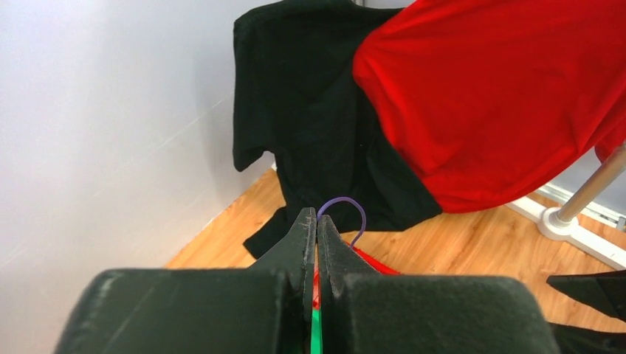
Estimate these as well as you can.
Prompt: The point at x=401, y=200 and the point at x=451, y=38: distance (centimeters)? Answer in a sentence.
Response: I get 29.3 cm.

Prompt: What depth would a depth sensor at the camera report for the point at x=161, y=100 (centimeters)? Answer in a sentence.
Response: Its depth is about 47.8 cm.

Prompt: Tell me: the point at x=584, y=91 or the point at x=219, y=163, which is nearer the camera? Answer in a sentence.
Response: Pretty sure it's the point at x=584, y=91.

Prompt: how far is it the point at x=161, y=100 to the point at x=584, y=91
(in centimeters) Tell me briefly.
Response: Around 59.4 cm, point to point.

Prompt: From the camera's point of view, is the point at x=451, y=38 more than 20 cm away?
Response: yes

